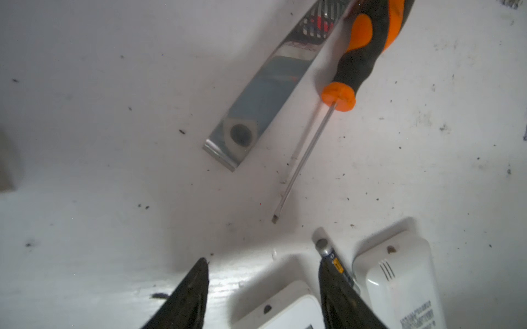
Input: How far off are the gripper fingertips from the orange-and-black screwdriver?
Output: 136 millimeters
